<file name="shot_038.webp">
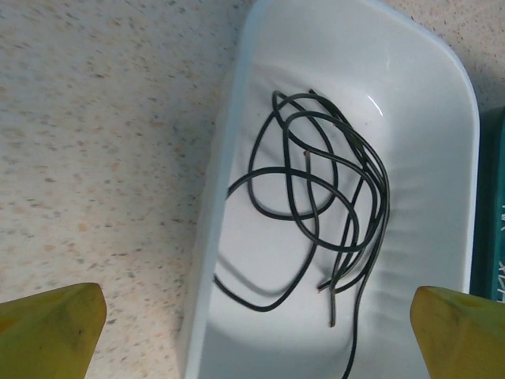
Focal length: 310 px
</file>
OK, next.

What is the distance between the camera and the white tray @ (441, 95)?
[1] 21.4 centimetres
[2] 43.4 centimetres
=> [1]
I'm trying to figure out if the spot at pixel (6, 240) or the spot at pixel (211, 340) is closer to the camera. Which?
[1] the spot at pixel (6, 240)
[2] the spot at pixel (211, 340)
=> [1]
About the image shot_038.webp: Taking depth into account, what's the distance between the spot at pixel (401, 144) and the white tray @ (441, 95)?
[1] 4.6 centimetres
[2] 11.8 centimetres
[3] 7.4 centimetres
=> [1]
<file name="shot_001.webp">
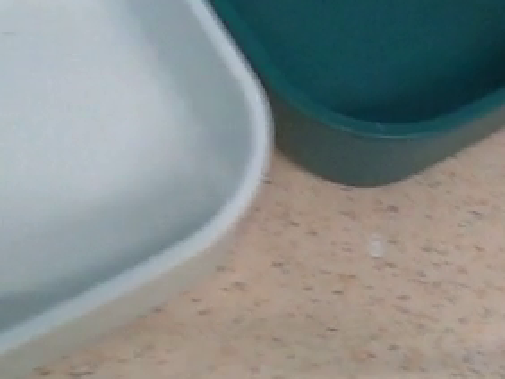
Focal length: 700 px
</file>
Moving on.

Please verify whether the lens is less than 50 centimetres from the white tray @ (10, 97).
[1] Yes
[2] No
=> [1]
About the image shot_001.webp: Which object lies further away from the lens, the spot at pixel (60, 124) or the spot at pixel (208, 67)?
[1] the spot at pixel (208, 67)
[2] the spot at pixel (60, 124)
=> [2]
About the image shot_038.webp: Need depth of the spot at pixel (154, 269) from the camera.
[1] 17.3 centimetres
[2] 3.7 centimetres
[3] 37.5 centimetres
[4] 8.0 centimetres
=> [1]
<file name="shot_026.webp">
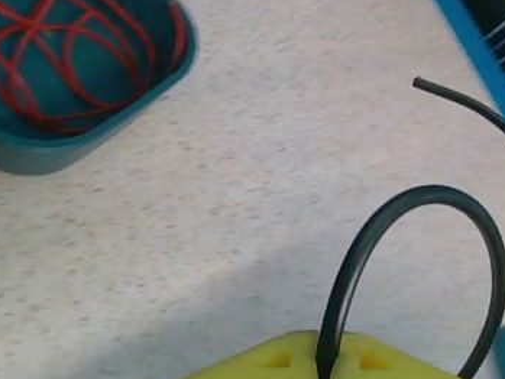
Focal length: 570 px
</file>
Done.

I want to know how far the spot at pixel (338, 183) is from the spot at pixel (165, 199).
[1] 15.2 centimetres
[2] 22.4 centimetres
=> [1]
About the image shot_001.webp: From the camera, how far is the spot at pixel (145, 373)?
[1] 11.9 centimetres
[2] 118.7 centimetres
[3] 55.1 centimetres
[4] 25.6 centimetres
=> [4]
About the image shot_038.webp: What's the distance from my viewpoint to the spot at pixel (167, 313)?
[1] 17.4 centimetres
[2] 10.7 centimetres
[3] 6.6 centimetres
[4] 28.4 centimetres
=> [1]
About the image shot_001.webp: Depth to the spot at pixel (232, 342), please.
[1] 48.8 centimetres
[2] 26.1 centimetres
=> [2]
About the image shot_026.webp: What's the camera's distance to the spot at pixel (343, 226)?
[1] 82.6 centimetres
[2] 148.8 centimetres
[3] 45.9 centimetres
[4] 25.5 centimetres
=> [3]
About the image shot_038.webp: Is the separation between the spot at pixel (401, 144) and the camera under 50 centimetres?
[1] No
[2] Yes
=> [2]
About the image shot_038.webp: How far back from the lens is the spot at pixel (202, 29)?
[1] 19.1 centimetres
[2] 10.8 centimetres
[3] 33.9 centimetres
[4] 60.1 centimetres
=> [1]
